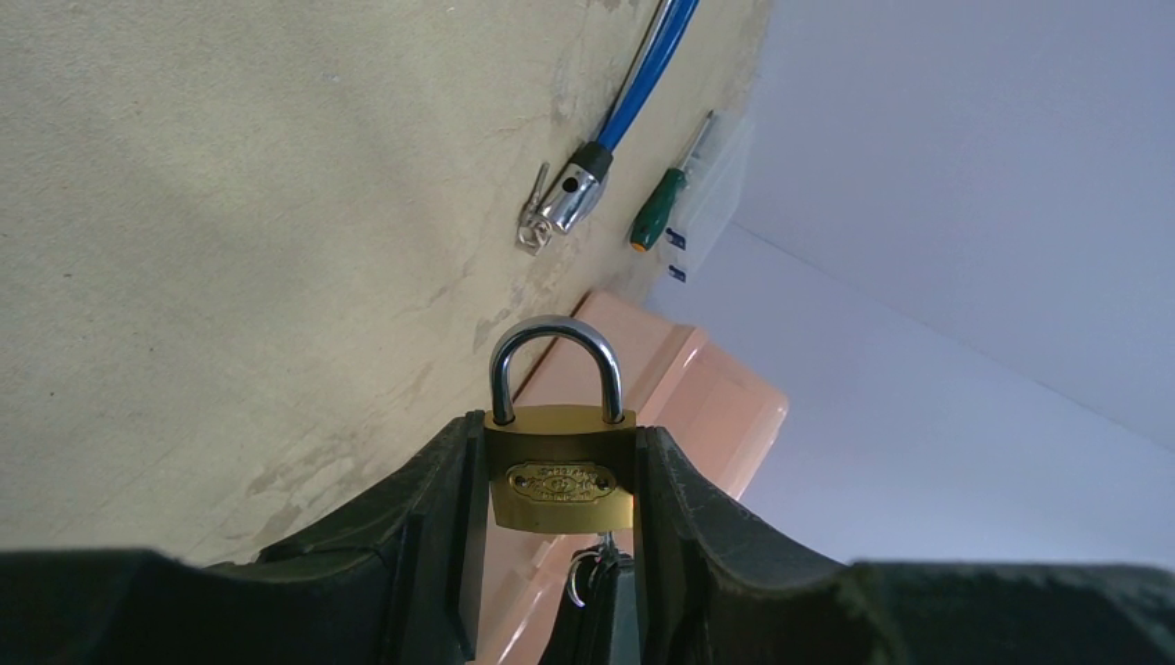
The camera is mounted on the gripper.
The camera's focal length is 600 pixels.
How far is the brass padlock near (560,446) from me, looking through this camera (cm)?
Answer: 13.1 cm
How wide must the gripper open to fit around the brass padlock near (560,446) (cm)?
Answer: 3.4 cm
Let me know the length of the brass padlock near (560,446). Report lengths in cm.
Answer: 4.9 cm
